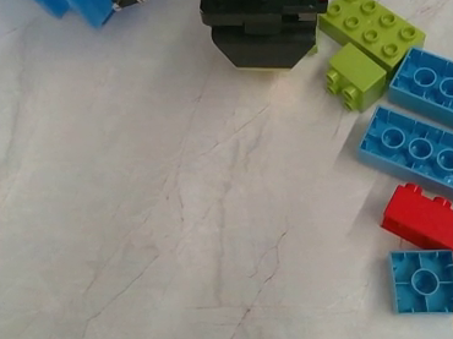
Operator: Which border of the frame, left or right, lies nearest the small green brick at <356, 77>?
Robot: right
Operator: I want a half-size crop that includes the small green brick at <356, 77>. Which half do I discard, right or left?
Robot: left
